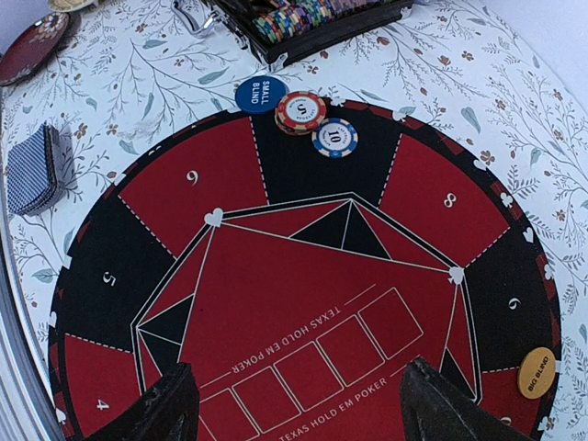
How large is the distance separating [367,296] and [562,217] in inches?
9.23

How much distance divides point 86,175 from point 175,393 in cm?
27.2

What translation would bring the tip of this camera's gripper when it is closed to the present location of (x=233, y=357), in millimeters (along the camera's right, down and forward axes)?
(-48, 52, 124)

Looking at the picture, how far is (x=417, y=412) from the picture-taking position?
81 mm

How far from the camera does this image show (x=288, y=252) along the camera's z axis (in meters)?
0.240

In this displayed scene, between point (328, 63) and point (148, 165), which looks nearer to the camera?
point (148, 165)

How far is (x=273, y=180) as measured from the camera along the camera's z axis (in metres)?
0.257

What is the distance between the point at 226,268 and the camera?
0.237 meters

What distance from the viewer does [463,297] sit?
226 millimetres

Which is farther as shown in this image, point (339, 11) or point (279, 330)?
point (339, 11)

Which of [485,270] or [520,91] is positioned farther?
[520,91]

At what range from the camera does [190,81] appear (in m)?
0.293

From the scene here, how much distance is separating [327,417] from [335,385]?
2.7cm

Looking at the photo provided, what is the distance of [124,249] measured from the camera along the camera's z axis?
0.242 metres

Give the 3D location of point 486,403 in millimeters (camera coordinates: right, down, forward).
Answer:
(162, 157, 199)

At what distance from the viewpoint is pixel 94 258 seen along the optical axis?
0.786ft

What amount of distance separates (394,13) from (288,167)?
0.777ft

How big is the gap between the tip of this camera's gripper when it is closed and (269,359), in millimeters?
136

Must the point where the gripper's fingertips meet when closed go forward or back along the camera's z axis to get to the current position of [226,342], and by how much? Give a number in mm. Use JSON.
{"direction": "forward", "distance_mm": 127}

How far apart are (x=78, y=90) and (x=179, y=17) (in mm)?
155

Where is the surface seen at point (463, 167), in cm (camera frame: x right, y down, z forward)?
(15.5, -4.7, 25.9)

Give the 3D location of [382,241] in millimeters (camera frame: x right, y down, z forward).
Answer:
(69, 18, 241)

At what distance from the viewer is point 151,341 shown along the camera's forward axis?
22.0cm

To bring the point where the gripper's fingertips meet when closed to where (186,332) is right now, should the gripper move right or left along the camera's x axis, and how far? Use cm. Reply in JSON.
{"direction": "left", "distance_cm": 8.5}

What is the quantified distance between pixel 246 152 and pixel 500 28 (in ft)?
1.322
